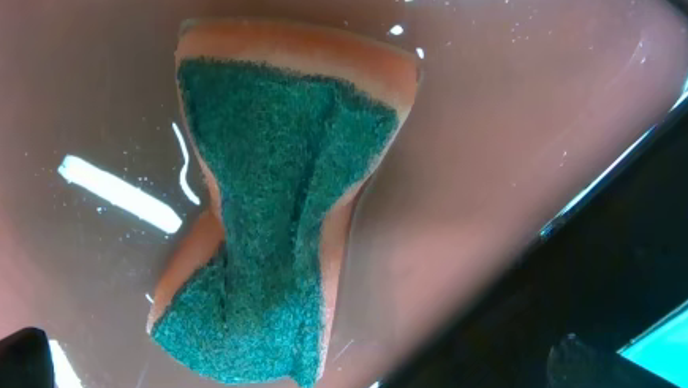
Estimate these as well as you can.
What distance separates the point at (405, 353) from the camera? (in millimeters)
177 millimeters
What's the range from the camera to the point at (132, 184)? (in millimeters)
138 millimeters
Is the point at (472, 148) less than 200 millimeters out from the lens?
yes
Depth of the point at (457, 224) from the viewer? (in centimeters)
15.2 centimeters
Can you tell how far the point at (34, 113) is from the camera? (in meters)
0.125 meters
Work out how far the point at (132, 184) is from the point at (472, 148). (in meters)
0.093 meters
